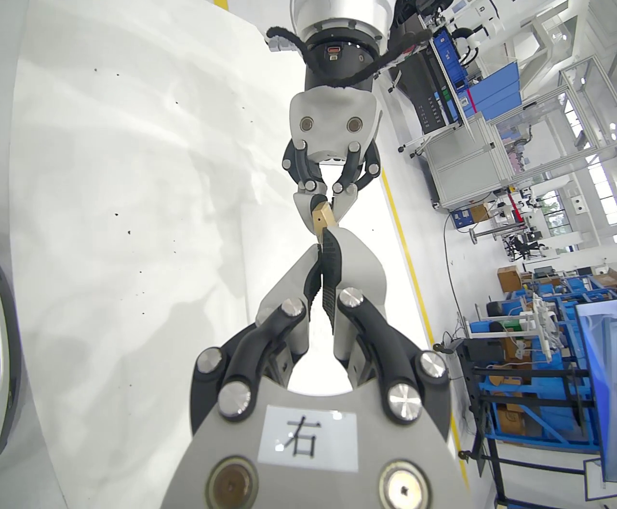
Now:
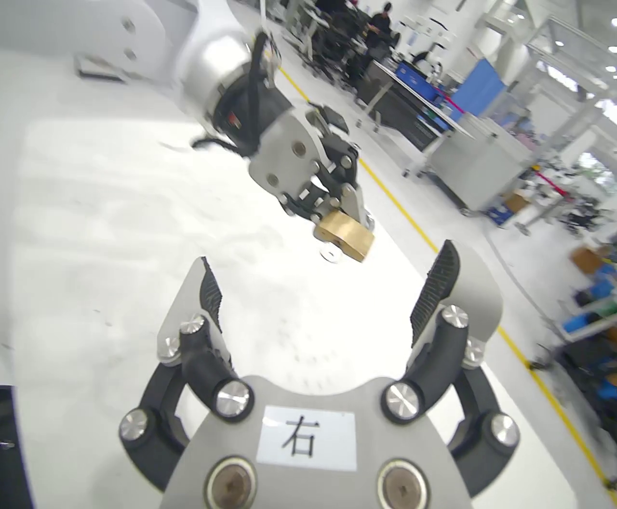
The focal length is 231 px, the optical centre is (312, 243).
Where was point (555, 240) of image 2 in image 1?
[493, 255]
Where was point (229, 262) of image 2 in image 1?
[255, 197]
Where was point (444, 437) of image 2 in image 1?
hidden
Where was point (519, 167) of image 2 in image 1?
[498, 183]
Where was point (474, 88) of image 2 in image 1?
[493, 89]
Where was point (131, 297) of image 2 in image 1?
[152, 206]
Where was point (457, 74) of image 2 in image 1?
[483, 66]
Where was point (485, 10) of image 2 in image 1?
[537, 13]
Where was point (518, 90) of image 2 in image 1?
[531, 111]
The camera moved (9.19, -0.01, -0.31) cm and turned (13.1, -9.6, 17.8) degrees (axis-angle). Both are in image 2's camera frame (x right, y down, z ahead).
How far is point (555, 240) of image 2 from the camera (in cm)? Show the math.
Match in image 1: (493, 255)
Lens distortion: too large to triangulate
Depth by eye ≈ 425.2 cm
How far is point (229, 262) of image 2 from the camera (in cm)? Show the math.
Match in image 1: (255, 197)
Lens distortion: small
Without the rotation = (255, 197) rotated by (-13.1, 9.6, -17.8) degrees = (292, 263)
Parallax in x = 292 − 229 = 63 px
Pixels from centre = 292 − 312 = -20 px
Depth = (focal length × move right − pixels from centre × move ahead) ÷ parallax = (231 × 9.19 − (-20) × (-0.31)) ÷ 63 = (2122.89 − 6.2) ÷ 63 = 2116.69 ÷ 63 = 33.6 cm
